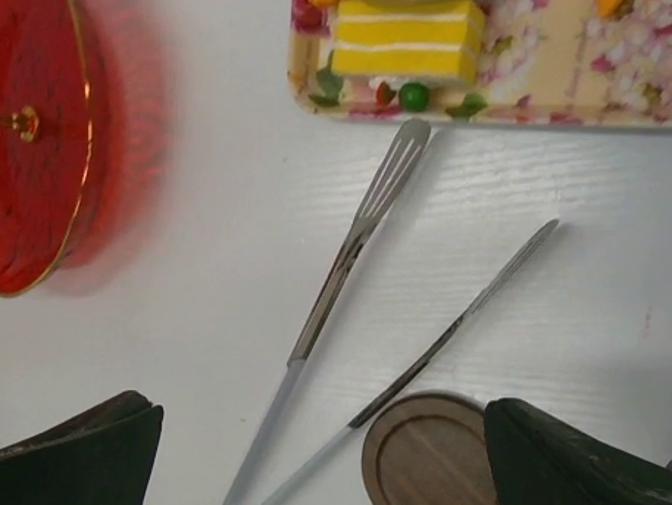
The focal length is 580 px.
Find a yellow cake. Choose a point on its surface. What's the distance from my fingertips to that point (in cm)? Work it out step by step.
Where the fingertips would meet: at (320, 406), depth ≈ 14.9 cm
Yellow cake: at (412, 37), depth ≈ 25.7 cm
Ahead = object depth - fingertip depth = 25.7 - 14.9 = 10.8 cm
Right of the fingertips ≈ 4.0 cm
Down from the fingertips ≈ -15.2 cm
Straight-line distance = sqrt(ahead^2 + right^2 + down^2) = sqrt(10.8^2 + 4.0^2 + (-15.2)^2) = 19.1 cm
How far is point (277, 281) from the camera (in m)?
0.345
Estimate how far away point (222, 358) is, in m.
0.373
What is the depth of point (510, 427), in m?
0.128
